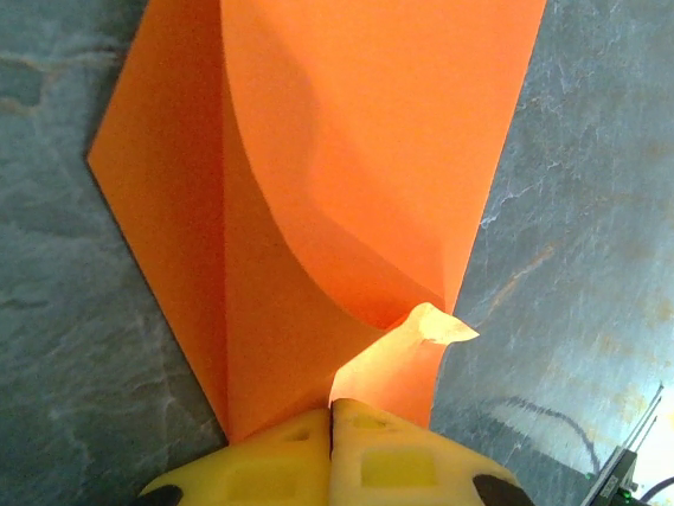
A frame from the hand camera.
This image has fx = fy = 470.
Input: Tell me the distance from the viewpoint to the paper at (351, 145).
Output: Estimated at 0.08 m.
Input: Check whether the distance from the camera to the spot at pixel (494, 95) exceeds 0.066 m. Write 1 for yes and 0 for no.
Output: 1
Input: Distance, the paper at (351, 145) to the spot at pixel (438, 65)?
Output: I'd say 0.03 m.
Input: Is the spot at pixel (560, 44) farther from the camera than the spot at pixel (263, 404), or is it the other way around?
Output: Farther: the spot at pixel (560, 44)
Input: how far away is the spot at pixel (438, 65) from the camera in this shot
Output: 0.09 m from the camera.
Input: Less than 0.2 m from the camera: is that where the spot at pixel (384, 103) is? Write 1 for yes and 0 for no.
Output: 1
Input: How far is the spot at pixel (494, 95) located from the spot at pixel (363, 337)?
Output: Just about 0.07 m.
